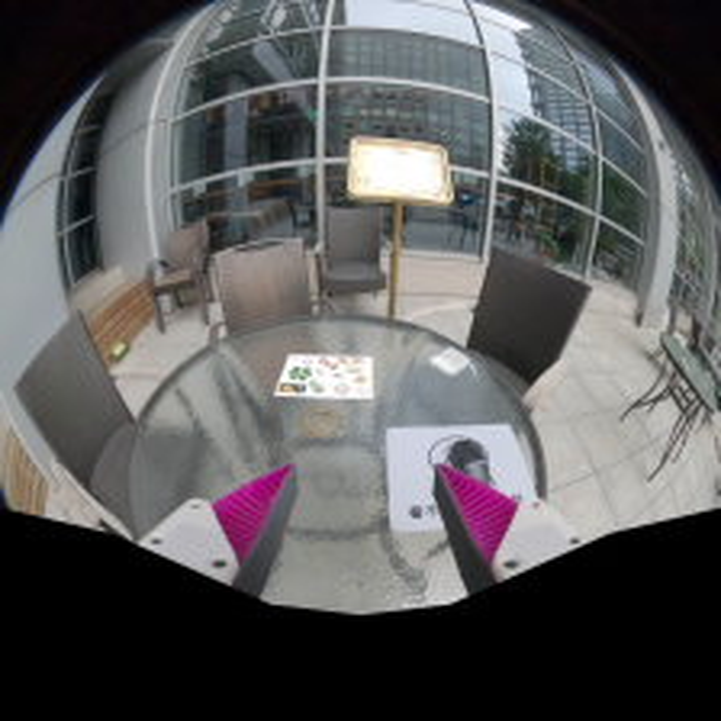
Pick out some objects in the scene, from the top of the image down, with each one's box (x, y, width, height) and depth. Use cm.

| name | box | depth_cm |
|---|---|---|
| gold sign stand | [348, 135, 106, 184] | 95.1 |
| brown wicker chair | [319, 206, 67, 87] | 243.6 |
| brown wicker chair | [145, 219, 67, 113] | 238.2 |
| brown wicker chair | [209, 238, 106, 103] | 137.1 |
| brown wicker chair | [467, 248, 125, 161] | 108.5 |
| white napkin | [428, 348, 42, 29] | 70.4 |
| sticker sheet | [274, 354, 99, 45] | 65.9 |

